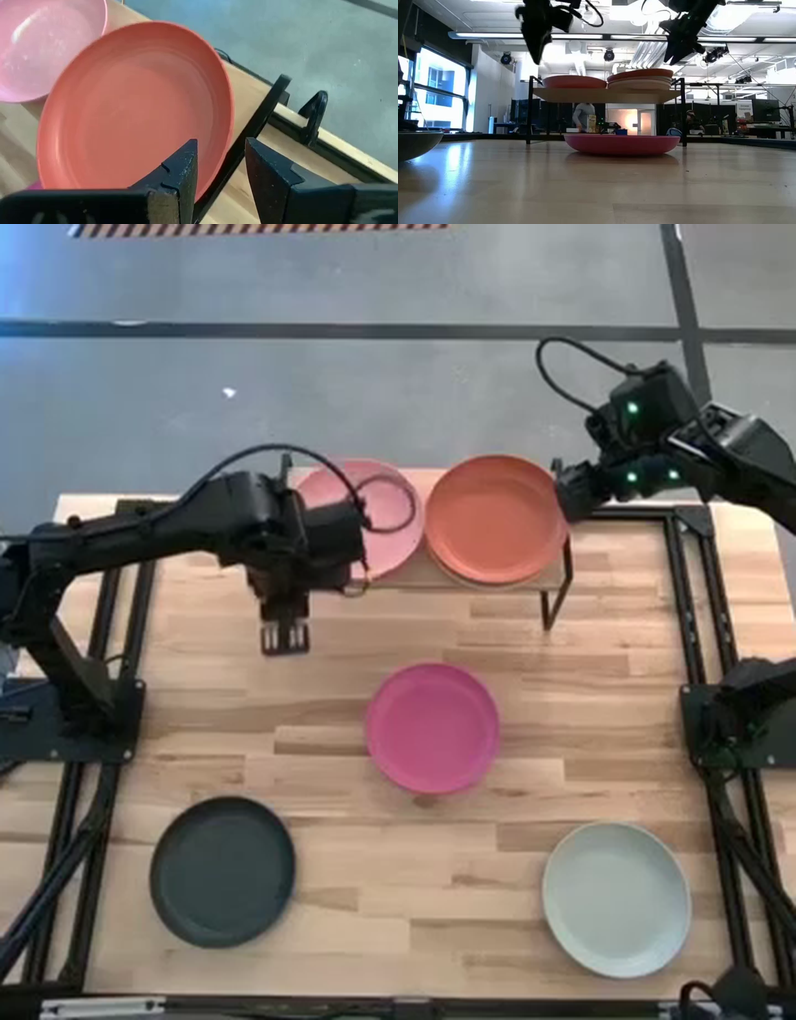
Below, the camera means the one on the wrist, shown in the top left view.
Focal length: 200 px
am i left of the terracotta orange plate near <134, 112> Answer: no
